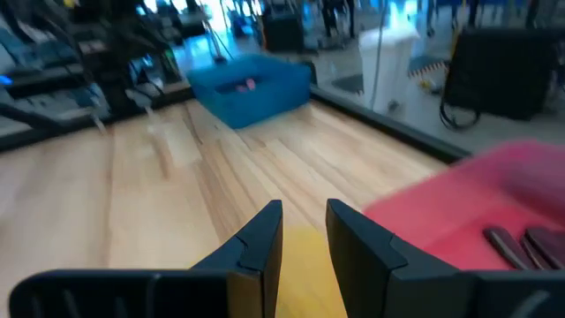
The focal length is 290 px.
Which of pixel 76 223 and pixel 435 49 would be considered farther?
pixel 435 49

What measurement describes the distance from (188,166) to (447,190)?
0.338m

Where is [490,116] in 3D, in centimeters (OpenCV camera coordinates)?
(151.8, -32.1, 204.6)

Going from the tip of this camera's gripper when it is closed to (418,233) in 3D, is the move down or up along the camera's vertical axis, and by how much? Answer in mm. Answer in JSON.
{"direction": "down", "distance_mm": 44}

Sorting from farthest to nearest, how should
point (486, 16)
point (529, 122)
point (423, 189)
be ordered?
1. point (486, 16)
2. point (529, 122)
3. point (423, 189)

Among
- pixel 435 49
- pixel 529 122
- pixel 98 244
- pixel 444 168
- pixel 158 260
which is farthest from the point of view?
pixel 435 49

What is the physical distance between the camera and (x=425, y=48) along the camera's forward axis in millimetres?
3657

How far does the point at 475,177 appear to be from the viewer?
0.805 ft

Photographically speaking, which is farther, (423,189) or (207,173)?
(207,173)

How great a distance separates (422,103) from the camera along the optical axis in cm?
240.4

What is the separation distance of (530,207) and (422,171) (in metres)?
0.104

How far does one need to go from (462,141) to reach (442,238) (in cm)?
188.2

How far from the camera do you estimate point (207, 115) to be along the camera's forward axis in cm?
59.7

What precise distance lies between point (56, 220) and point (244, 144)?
0.270 m

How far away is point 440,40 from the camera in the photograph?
12.589 ft

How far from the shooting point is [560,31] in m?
1.683

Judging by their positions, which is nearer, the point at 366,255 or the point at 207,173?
the point at 366,255

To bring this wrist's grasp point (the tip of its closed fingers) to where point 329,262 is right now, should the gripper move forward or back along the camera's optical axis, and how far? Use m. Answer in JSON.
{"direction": "forward", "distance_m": 0.141}

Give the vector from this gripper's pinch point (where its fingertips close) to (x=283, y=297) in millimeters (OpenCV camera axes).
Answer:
(-8, 91, 118)

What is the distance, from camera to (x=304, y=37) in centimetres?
451.2

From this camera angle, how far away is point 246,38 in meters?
4.788

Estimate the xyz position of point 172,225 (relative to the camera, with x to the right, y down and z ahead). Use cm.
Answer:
(-12.1, 7.3, 31.9)

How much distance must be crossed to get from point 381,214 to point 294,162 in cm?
19.8

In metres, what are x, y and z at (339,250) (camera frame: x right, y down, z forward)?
(0.018, 0.028, 0.089)

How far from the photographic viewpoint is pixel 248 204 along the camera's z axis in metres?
0.333

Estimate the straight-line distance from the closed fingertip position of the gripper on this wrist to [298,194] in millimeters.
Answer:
228

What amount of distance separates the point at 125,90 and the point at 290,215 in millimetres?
527
